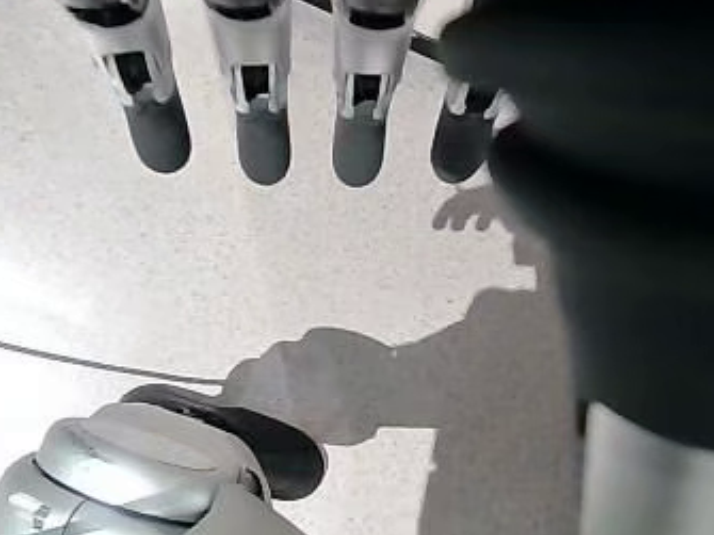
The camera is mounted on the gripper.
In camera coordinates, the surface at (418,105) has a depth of 71.0 centimetres.
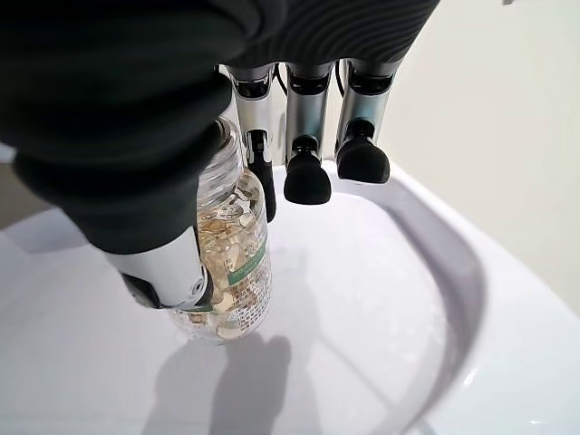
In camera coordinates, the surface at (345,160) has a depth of 10.8 centimetres.
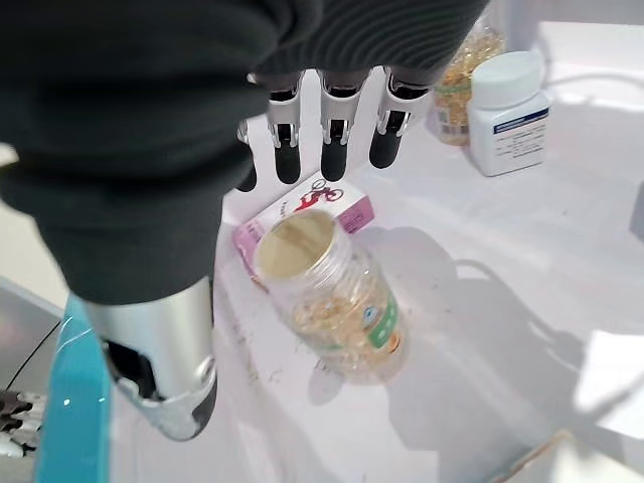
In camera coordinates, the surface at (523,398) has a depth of 13.9 centimetres.
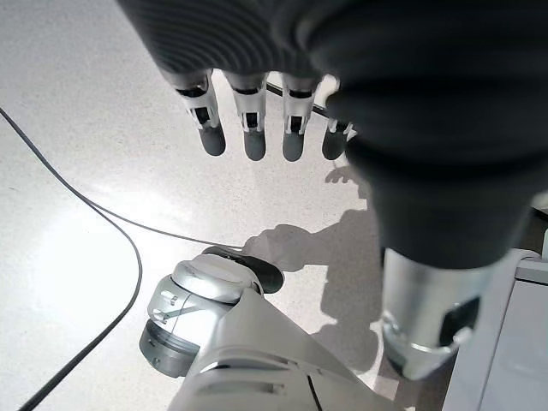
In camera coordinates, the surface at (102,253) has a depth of 57.9 centimetres.
